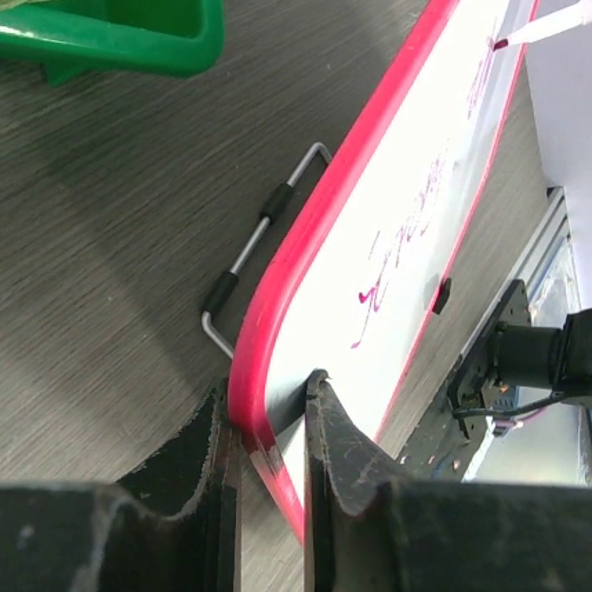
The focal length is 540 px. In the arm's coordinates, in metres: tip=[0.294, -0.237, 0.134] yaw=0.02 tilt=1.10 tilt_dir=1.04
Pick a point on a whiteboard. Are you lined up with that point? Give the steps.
Whiteboard: pixel (344, 298)
Going straight down, the gripper lands at: (71, 361)
Error right in the image: about 0.014 m
Error up in the image: about 0.025 m
Image right, in the arm's axes = (cos(yaw), sin(yaw)) = (cos(0.02), sin(0.02)) = (1.000, 0.020)
Image up, in the arm's axes = (-sin(yaw), cos(yaw)) = (-0.020, 1.000)
Move = error right * image right + error up * image up = 0.014 * (1.000, 0.020) + 0.025 * (-0.020, 1.000) = (0.013, 0.025) m
Target = tip + move = (0.294, -0.237) + (0.013, 0.025) = (0.307, -0.212) m
Length of the move = sqrt(0.013^2 + 0.025^2) = 0.028 m
Lined up (within 0.02 m)? 0.028 >= 0.02, so no
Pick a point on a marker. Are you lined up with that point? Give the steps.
Marker: pixel (567, 20)
Going straight down, the gripper lands at: (71, 361)
Error right in the image: about 0.144 m
Error up in the image: about 0.145 m
Image right, in the arm's axes = (cos(yaw), sin(yaw)) = (cos(0.02), sin(0.02)) = (1.000, 0.020)
Image up, in the arm's axes = (-sin(yaw), cos(yaw)) = (-0.020, 1.000)
Move = error right * image right + error up * image up = 0.144 * (1.000, 0.020) + 0.145 * (-0.020, 1.000) = (0.141, 0.148) m
Target = tip + move = (0.294, -0.237) + (0.141, 0.148) = (0.435, -0.089) m
Length of the move = sqrt(0.141^2 + 0.148^2) = 0.204 m
Lined up (within 0.02 m)? 0.204 >= 0.02, so no
